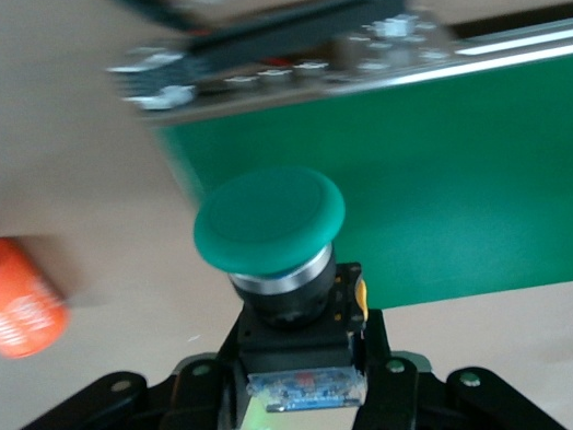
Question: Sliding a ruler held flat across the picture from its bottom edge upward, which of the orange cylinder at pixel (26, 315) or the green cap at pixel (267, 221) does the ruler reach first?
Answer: the orange cylinder

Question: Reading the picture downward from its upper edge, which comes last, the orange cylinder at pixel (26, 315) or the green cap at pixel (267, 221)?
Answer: the orange cylinder

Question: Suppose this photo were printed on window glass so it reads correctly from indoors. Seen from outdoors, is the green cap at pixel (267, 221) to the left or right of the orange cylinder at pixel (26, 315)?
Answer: left

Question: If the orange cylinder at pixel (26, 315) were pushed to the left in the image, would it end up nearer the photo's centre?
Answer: no

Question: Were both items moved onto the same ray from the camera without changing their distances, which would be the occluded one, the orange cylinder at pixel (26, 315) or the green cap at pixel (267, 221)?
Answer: the orange cylinder

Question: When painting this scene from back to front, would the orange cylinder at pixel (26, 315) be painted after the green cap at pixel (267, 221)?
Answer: no

